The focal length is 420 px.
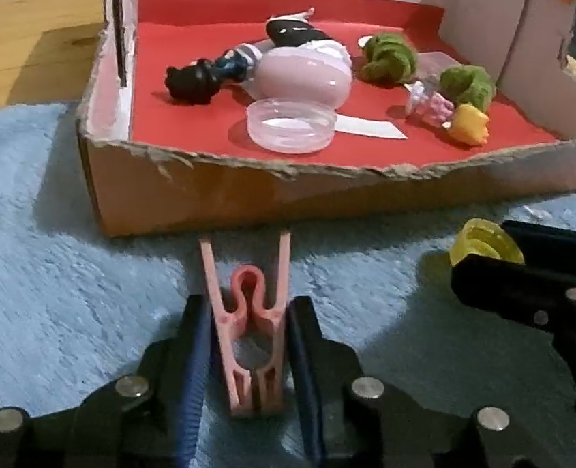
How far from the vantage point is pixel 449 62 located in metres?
0.253

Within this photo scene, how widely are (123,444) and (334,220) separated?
0.121 m

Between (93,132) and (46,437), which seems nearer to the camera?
(46,437)

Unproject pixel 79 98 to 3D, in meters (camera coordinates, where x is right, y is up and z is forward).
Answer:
(-0.118, 0.076, 0.208)

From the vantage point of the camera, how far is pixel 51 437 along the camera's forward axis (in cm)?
6.5

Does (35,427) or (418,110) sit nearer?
(35,427)

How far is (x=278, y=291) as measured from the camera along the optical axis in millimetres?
126

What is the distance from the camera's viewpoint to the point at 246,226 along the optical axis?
0.502ft

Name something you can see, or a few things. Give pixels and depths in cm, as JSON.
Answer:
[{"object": "pink clothespin", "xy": [252, 337], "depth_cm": 12.8}, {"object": "cardboard box", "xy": [317, 194], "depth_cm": 13.2}]

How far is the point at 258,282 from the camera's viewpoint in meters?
0.126

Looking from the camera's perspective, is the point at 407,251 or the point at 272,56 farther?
the point at 272,56

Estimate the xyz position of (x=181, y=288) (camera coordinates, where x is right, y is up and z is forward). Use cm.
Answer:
(-3.6, -1.9, 13.8)

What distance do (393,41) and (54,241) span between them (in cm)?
22.3

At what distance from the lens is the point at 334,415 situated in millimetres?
77

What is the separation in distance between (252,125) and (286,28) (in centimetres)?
10.8

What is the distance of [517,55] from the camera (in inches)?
10.25

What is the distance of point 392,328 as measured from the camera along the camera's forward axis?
0.140 m

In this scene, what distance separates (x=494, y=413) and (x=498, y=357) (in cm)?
7.4
